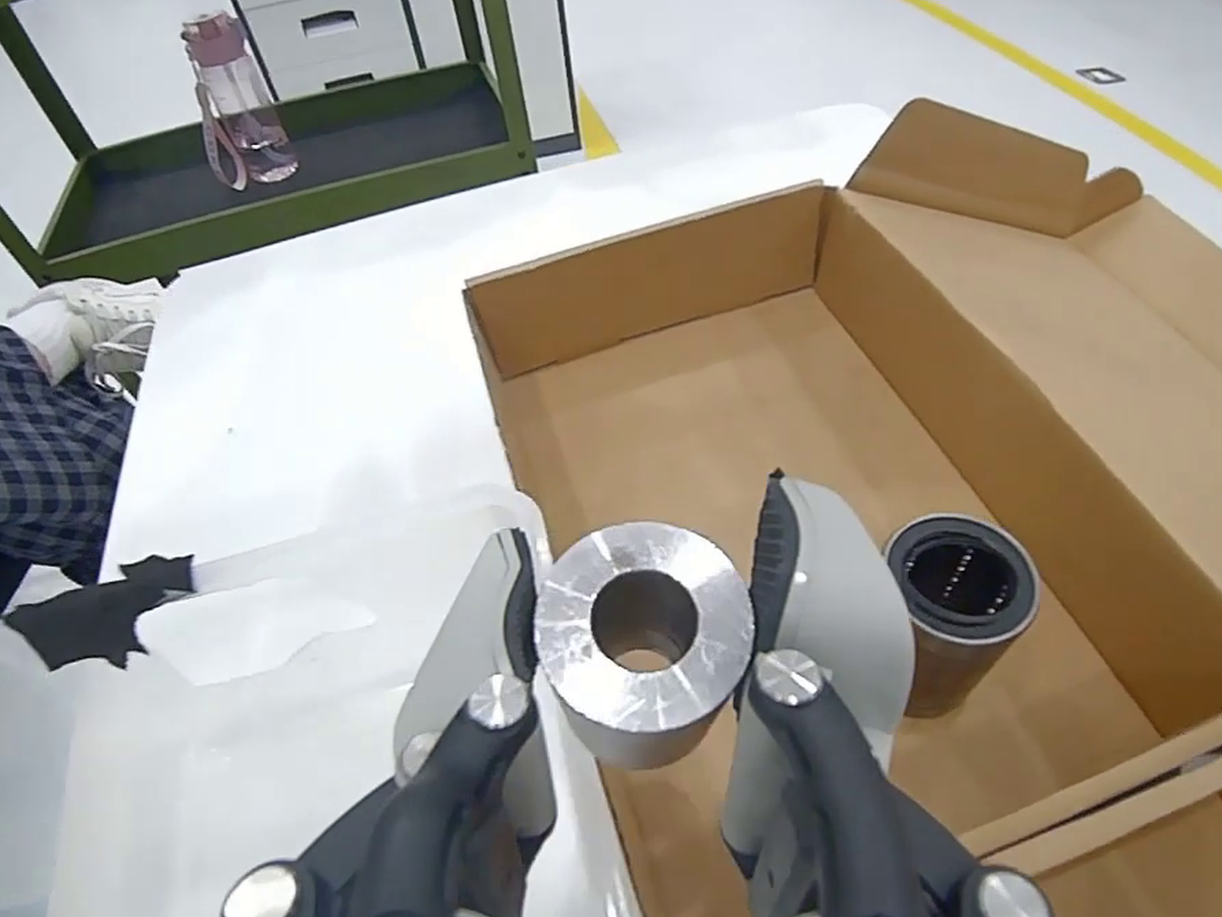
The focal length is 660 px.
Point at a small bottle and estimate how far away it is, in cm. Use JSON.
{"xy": [242, 130], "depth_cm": 91.8}
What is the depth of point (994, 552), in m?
0.22
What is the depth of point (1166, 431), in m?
0.27
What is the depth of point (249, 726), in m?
0.29
